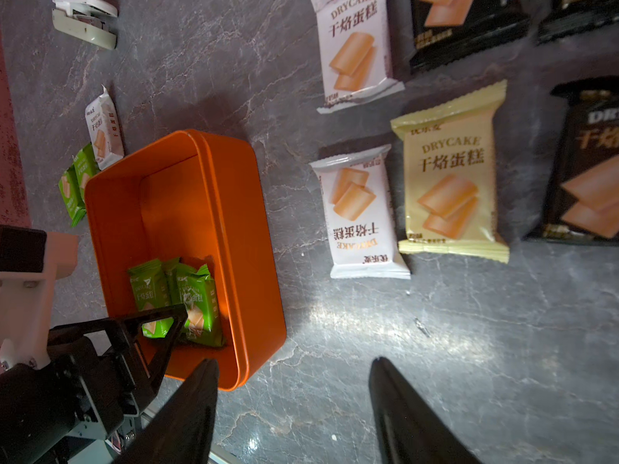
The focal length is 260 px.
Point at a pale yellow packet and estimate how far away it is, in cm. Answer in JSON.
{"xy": [446, 134], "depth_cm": 14.4}
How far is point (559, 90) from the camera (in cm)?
11.9
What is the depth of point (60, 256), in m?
0.197
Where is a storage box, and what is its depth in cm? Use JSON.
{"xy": [177, 200], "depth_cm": 28.8}
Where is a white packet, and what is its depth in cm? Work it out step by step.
Pixel: (353, 178)
Endpoints: (350, 153), (369, 276)
Span in pixels = sqrt((369 - 350)^2 + (276 - 153)^2) = 124 px
True span: about 8.0 cm
Distance from the camera = focal length * true span / span in pixels = 260 * 8.0 / 124 = 16.8 cm
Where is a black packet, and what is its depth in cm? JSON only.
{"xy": [459, 28], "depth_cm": 13.6}
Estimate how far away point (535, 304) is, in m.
0.145
